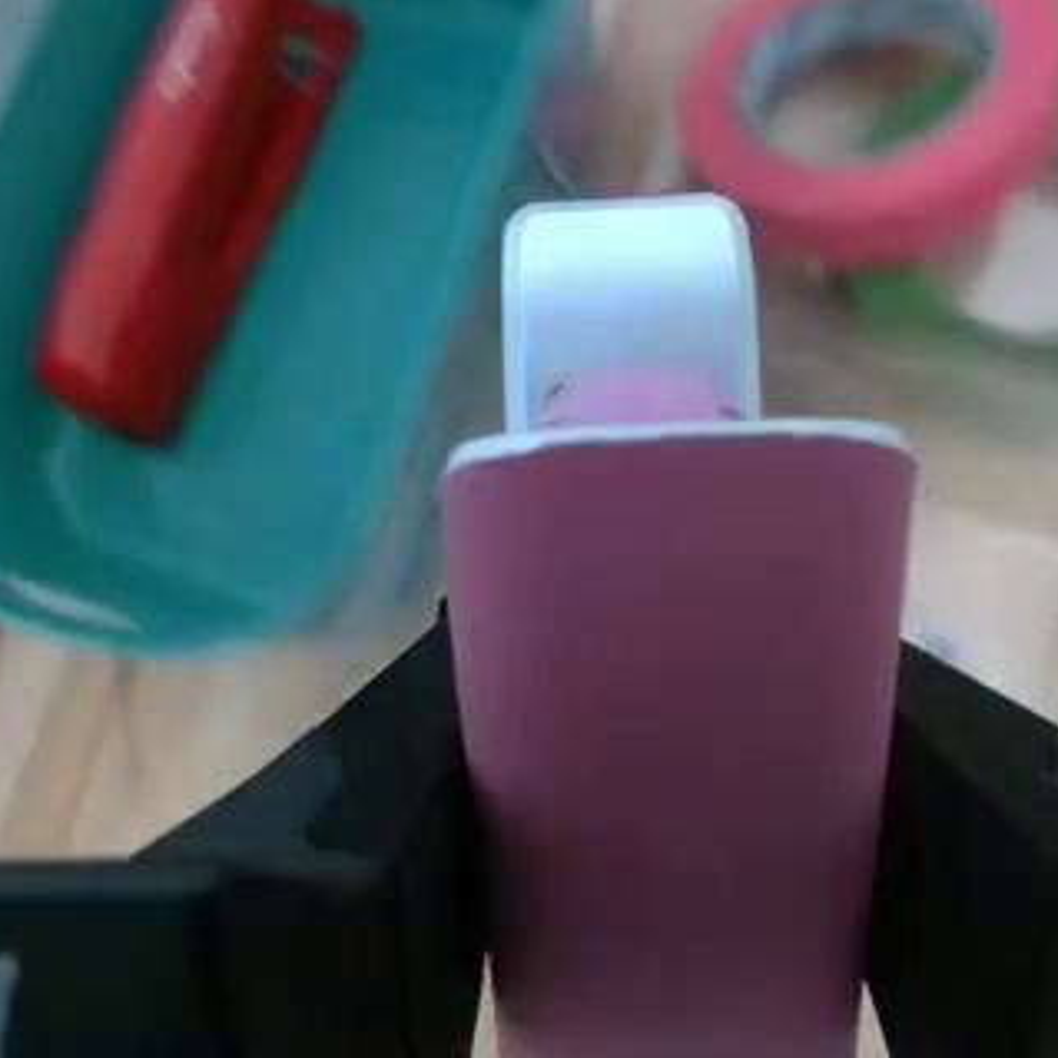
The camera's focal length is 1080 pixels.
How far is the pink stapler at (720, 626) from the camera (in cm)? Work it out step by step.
Physical span ~ 3.1 cm
Endpoints: (452, 626), (897, 626)
Span in the image = 897 - 452 = 445 px
Distance from the camera = focal length * physical span / span in the image = 1080 * 3.1 / 445 = 7.5 cm
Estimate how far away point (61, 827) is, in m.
0.346
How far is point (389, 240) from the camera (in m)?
0.385
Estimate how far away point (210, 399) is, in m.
0.377
